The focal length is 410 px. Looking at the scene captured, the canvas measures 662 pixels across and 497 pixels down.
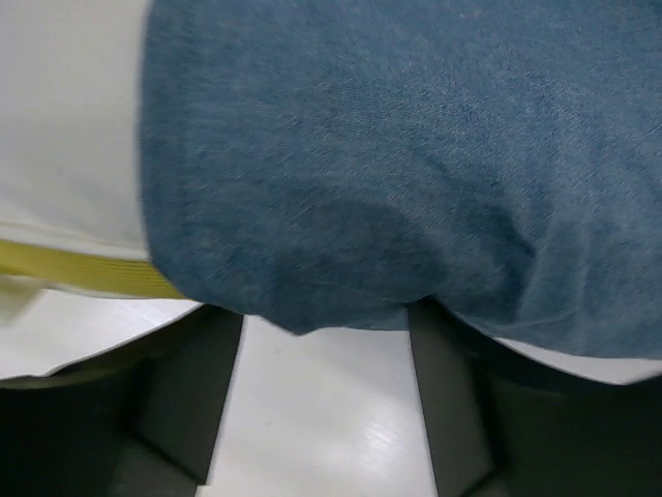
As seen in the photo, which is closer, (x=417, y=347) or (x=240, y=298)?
(x=240, y=298)

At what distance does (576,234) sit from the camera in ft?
0.437

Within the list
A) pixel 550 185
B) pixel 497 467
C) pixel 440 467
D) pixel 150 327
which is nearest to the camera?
pixel 497 467

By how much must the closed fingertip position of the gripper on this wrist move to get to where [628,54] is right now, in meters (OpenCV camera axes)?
(0.117, -0.093, 0.006)

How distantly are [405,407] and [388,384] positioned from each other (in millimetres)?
24

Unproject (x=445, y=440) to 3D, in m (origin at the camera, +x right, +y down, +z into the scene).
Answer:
(0.025, 0.047, 0.097)

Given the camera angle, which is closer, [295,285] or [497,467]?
[497,467]

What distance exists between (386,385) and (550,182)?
0.240 m

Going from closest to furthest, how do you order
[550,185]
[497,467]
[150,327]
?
[497,467]
[550,185]
[150,327]

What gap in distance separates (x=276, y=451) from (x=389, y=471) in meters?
0.095

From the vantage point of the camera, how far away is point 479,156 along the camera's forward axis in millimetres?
126

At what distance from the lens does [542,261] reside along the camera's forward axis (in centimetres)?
13.1

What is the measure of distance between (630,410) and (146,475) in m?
0.081

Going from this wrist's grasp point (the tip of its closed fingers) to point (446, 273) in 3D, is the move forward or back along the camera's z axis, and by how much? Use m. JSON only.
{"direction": "back", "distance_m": 0.025}

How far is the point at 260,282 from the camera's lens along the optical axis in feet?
0.363

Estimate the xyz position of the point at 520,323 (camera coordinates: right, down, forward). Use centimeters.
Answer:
(6.3, 2.7, 14.0)

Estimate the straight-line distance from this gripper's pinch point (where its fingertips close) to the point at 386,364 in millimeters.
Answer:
198

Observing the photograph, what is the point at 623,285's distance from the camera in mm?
146

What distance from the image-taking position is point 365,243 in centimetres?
11.6

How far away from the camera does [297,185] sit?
0.358ft

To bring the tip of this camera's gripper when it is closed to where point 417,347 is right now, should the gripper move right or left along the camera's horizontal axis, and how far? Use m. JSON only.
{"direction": "right", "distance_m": 0.031}

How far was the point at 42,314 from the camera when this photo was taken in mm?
330

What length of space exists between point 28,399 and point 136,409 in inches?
1.04

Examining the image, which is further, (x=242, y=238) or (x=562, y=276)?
(x=562, y=276)

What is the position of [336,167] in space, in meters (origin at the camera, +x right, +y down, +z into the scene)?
(-0.001, -0.022, 0.113)

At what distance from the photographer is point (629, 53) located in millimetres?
156

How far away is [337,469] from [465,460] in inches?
11.46
